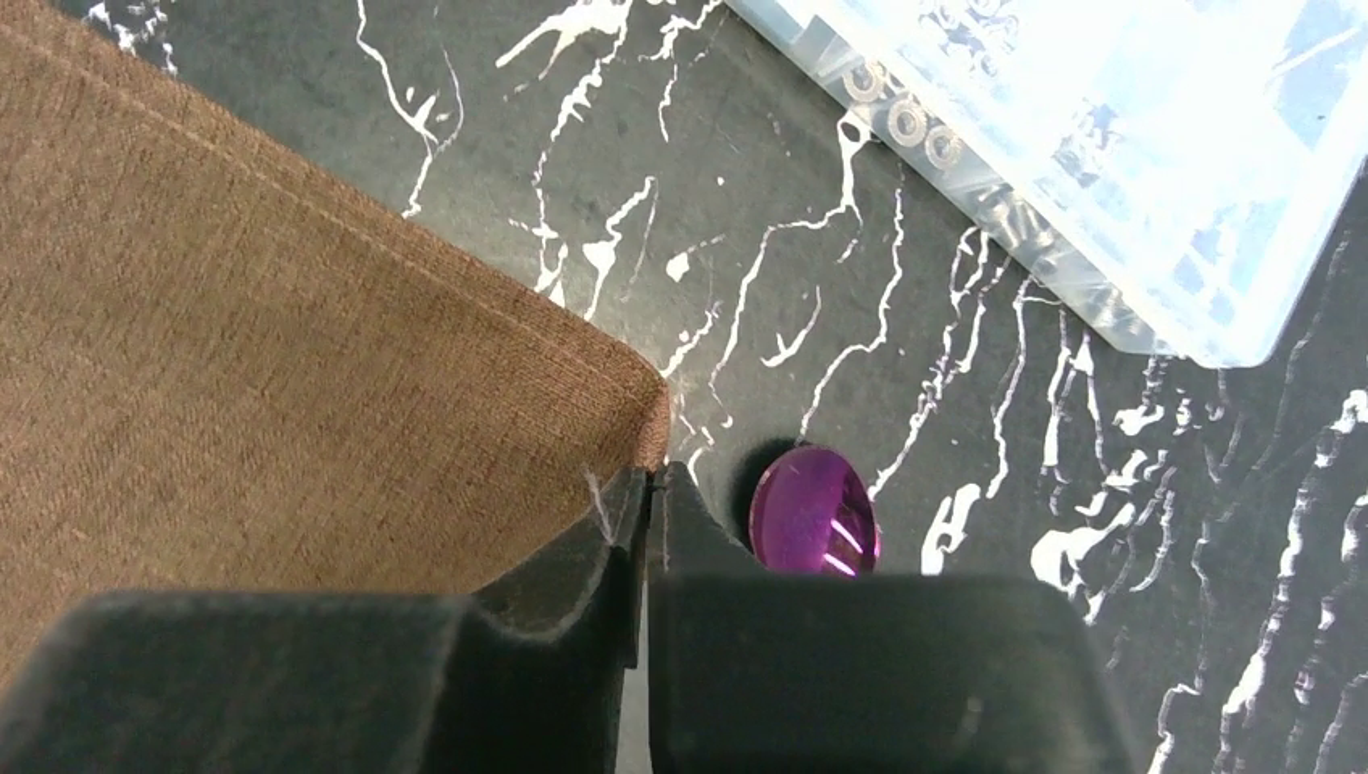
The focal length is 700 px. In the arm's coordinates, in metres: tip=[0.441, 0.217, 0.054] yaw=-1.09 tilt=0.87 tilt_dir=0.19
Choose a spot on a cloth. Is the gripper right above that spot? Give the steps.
Cloth: at (310, 411)
Spot straight below the gripper: (613, 457)
Offset right in the image: about -0.070 m
Offset up in the image: about 0.014 m
Image right, in the arm's axes = (cos(yaw), sin(yaw)) = (cos(-1.09), sin(-1.09)) = (0.462, -0.887)
Image up, in the arm's axes = (-sin(yaw), cos(yaw)) = (0.887, 0.462)
Move = offset right * image right + offset up * image up = -0.070 * (0.462, -0.887) + 0.014 * (0.887, 0.462) = (-0.020, 0.069) m
Goal = tip + move = (0.441, 0.217) + (-0.020, 0.069) = (0.421, 0.286) m
Distance to move = sqrt((-0.020)^2 + 0.069^2) = 0.072 m
Lined up (within 0.02 m)? 0.072 >= 0.02, so no
